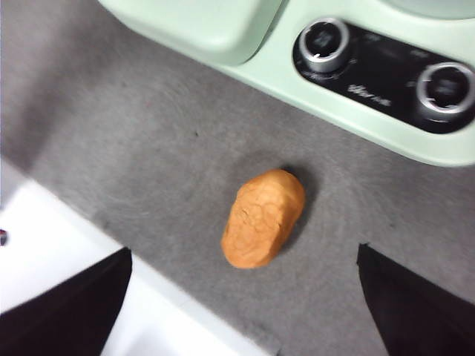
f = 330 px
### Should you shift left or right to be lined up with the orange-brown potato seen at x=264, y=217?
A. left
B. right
B. right

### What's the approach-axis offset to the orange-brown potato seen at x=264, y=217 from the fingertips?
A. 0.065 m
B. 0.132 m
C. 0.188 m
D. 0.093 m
B. 0.132 m

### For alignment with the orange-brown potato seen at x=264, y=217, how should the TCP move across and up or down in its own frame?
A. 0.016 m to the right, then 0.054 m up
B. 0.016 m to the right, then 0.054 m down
B. 0.016 m to the right, then 0.054 m down

